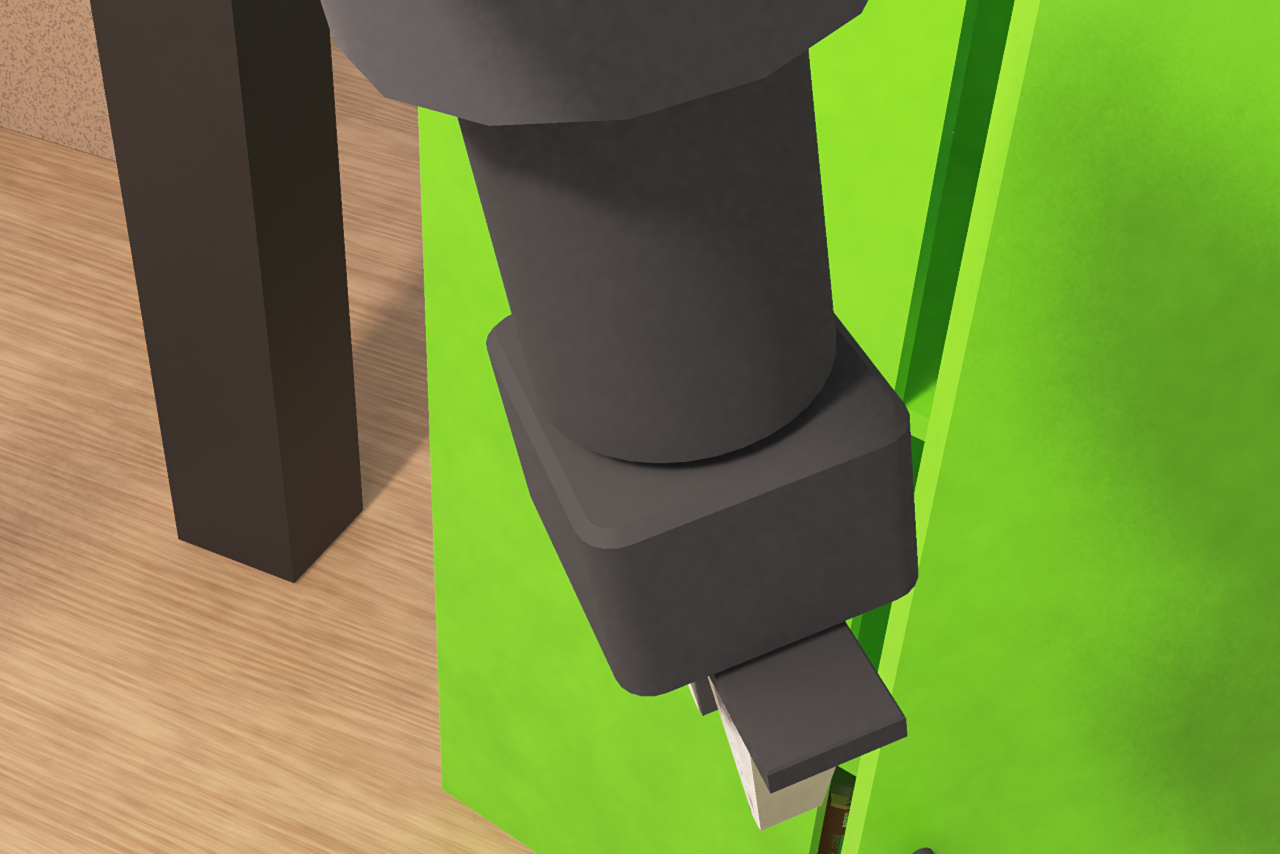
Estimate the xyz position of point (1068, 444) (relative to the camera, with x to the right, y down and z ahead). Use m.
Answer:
(0.143, 0.006, 0.539)

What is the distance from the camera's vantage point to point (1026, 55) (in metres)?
0.444

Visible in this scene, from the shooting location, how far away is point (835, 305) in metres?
0.874

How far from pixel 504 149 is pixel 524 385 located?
0.201 ft

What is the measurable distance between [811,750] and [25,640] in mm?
1413

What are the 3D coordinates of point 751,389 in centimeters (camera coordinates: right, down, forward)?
(1.6, -0.5, 23.4)

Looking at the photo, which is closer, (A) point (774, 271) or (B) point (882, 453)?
(A) point (774, 271)

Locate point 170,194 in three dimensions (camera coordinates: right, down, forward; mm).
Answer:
(-397, -197, 1367)

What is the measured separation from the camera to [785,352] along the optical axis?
0.767 ft

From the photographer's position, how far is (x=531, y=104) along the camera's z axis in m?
0.185

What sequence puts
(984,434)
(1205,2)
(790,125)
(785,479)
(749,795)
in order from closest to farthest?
(790,125), (785,479), (749,795), (1205,2), (984,434)

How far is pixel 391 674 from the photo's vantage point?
1510 millimetres

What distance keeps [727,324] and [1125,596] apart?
413mm

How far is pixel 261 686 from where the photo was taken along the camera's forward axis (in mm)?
1490

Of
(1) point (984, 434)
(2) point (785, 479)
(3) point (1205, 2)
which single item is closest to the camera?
(2) point (785, 479)

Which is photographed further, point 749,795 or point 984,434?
point 984,434

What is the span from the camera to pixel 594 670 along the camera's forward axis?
1.177 m

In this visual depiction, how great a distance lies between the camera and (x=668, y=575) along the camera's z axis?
0.800ft

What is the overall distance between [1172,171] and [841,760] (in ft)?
0.940

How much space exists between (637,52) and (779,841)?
3.342 feet

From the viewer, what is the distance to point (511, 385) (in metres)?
0.265

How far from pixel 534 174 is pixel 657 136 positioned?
0.018 m

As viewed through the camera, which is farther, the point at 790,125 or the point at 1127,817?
the point at 1127,817
